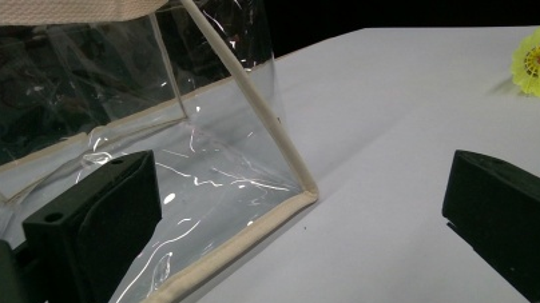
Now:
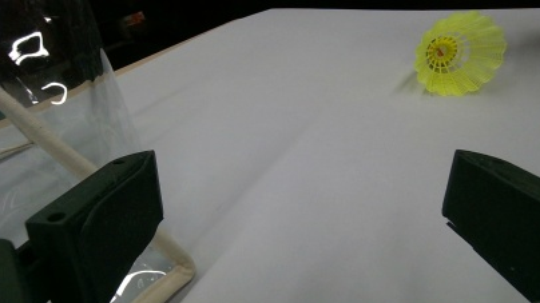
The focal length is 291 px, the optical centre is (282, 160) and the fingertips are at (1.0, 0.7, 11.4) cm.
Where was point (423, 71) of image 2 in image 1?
[520, 75]
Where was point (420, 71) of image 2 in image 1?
[517, 74]
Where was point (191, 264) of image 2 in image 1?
[317, 190]
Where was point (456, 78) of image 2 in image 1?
out of view
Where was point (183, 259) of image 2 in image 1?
[312, 185]
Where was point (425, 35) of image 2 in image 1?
[524, 41]
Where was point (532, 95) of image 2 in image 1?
out of view
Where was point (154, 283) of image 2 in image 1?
[291, 198]
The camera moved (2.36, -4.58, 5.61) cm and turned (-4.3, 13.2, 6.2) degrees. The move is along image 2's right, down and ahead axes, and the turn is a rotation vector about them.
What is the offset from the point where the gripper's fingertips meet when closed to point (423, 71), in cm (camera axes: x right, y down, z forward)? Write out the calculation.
Same point in image 1: (520, 75)
Lens distortion: small
With the camera's turn undone = (520, 75) rotated by (4.3, -13.2, -6.2) degrees = (419, 45)
Disparity in y = 45 - 71 = -26 px
Pixels from centre = 45 - 160 = -115 px
Depth = (focal length * move down - pixels from centre * move ahead) / disparity = (291 * (-4.58) - (-115) * 5.61) / (-26) = (-1332.78 - (-645.15)) / (-26) = -687.63 / (-26) = 26.4 cm
Right of the camera ≈ 12.9 cm
Down from the camera ≈ -8.1 cm
From the fingertips = (right, down, depth) - fingertips = (12.9, -8.1, 26.4) - (1.0, 0.7, 11.4) = (11.9, -8.8, 15.0) cm
Between the fingers? no
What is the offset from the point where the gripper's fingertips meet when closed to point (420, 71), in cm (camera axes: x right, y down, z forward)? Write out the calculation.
Same point in image 1: (517, 74)
Lens distortion: small
With the camera's turn undone = (517, 74) rotated by (4.3, -13.2, -6.2) degrees = (417, 44)
Disparity in y = 44 - 71 = -27 px
Pixels from centre = 44 - 160 = -116 px
Depth = (focal length * move down - pixels from centre * move ahead) / disparity = (291 * (-4.58) - (-116) * 5.61) / (-27) = (-1332.78 - (-650.76)) / (-27) = -682.02 / (-27) = 25.3 cm
Right of the camera ≈ 12.1 cm
Down from the camera ≈ -7.9 cm
From the fingertips = (right, down, depth) - fingertips = (12.1, -7.9, 25.3) - (1.0, 0.7, 11.4) = (11.1, -8.6, 13.9) cm
Between the fingers? no
